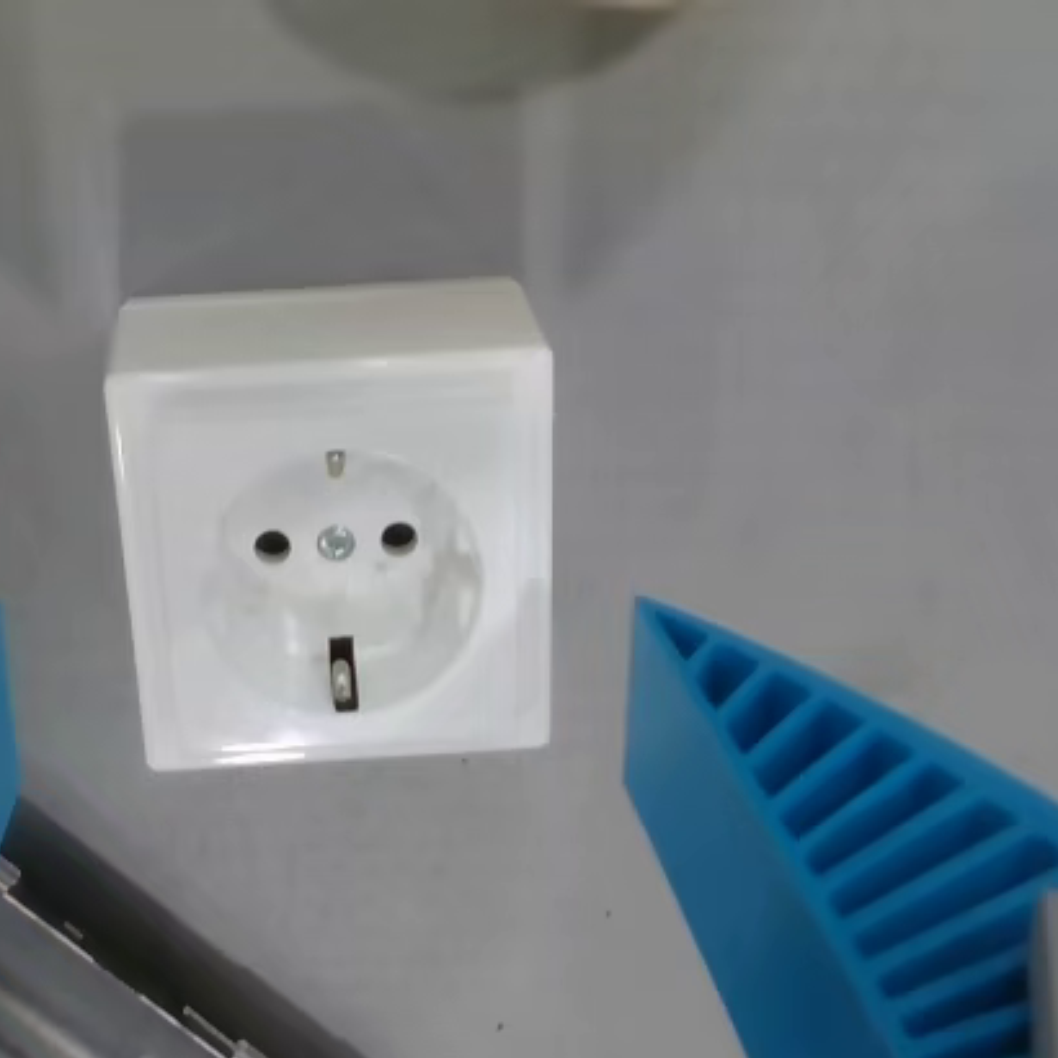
the white socket at pixel column 331, row 452 width estimate:
2.4 inches
the white socket at pixel column 331, row 452 distance to camera:
8.4 inches
